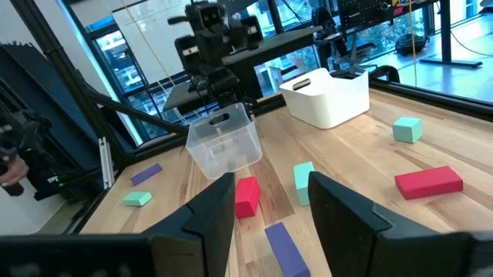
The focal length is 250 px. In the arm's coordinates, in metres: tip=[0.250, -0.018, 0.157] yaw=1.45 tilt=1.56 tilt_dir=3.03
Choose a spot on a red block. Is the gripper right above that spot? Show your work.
Red block: pixel (246, 195)
Spot straight below the gripper: below the image
Offset right in the image ≈ -0.066 m
Offset up in the image ≈ 0.215 m
Image right, in the arm's axes = (cos(yaw), sin(yaw)) = (cos(1.45), sin(1.45)) = (0.121, 0.993)
Image up, in the arm's axes = (-sin(yaw), cos(yaw)) = (-0.993, 0.121)
Move = offset right × image right + offset up × image up = -0.066 × (0.121, 0.993) + 0.215 × (-0.993, 0.121) = (-0.221, -0.040) m
New position = tip + move = (0.250, -0.018) + (-0.221, -0.040) = (0.029, -0.058) m
Distance to move = √((-0.221)² + (-0.040)²) = 0.225 m
Lined up (within 0.02 m)? 0.225 ≥ 0.02, so no
